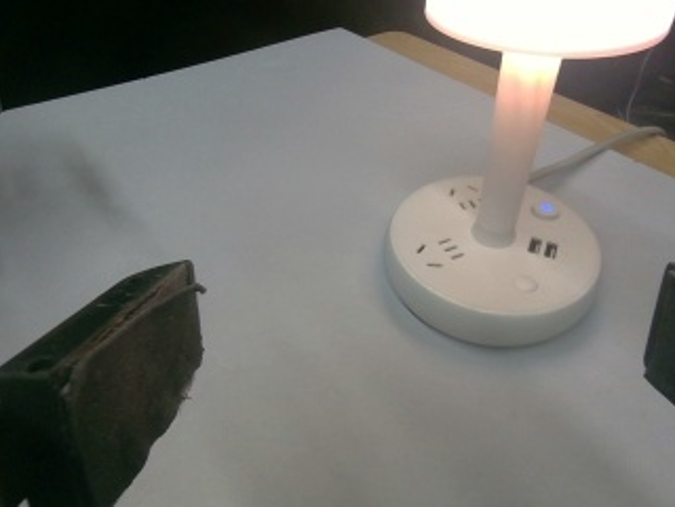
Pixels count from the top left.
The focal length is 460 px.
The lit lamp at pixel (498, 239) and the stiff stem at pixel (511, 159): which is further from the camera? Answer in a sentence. The more distant is the lit lamp.
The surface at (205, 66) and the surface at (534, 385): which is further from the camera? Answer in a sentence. The more distant is the surface at (205, 66).
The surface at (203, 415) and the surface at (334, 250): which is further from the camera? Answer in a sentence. The more distant is the surface at (334, 250).
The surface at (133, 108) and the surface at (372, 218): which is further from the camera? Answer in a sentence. The more distant is the surface at (133, 108).
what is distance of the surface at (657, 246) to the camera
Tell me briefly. Depth: 27.5 centimetres.
